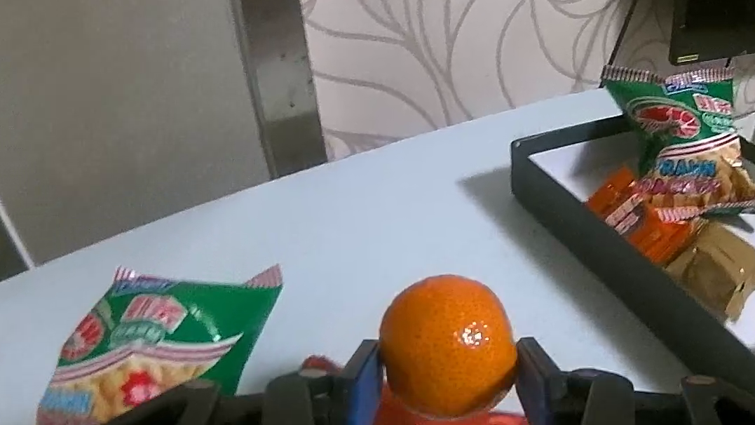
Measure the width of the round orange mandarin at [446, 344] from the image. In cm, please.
3.4 cm
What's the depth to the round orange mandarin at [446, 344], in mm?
125 mm
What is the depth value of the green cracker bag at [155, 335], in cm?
18.8 cm
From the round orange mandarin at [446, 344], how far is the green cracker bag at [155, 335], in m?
0.136 m
